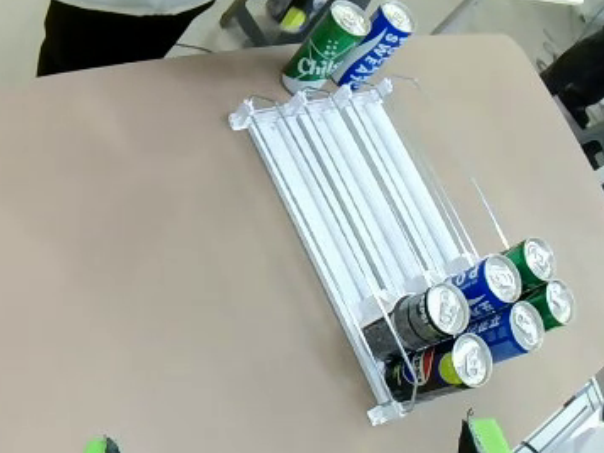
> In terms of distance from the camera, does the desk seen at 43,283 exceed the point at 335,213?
Nope.
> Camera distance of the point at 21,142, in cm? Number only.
55.7
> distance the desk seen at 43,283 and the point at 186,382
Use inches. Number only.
6.3
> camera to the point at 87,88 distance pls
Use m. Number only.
0.616
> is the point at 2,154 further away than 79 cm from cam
Nope.
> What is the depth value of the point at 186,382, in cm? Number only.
54.5
